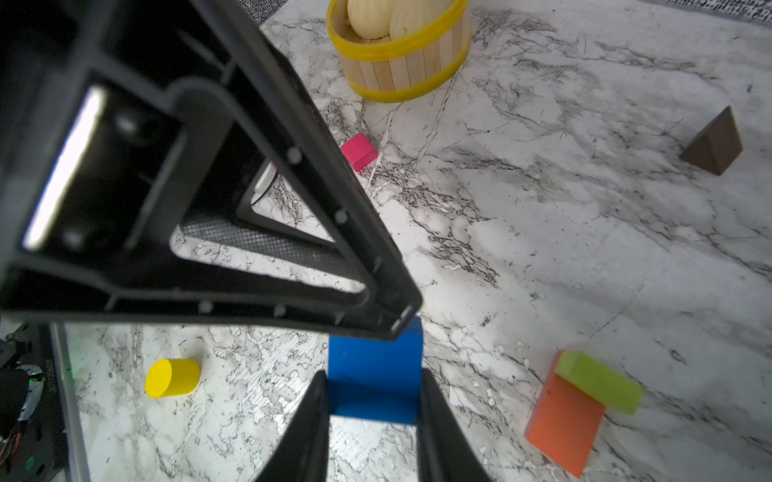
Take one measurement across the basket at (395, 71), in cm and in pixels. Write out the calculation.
Real span ≈ 14.8 cm
Opposite edges: (337, 51), (468, 51)
Apparent span = 468 − 337 = 131 px
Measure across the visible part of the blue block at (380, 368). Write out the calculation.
Real span ≈ 2.9 cm
Opposite edges: (328, 366), (420, 370)
Apparent span = √((420 − 328)² + (370 − 366)²) = 92 px
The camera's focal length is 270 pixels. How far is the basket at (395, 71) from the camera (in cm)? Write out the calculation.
Distance from the camera = focal length × real span ÷ apparent span = 270 × 14.8 ÷ 131 = 30.5 cm
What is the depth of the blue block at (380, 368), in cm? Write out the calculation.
Distance from the camera = focal length × real span ÷ apparent span = 270 × 2.9 ÷ 92 = 8.5 cm
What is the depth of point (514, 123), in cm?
26.9
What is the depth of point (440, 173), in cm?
27.1
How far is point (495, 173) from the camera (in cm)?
25.5
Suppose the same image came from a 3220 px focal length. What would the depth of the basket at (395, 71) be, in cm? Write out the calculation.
Distance from the camera = focal length × real span ÷ apparent span = 3220 × 14.8 ÷ 131 = 363.8 cm
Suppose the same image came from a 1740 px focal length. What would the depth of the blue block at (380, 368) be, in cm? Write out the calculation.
Distance from the camera = focal length × real span ÷ apparent span = 1740 × 2.9 ÷ 92 = 54.8 cm
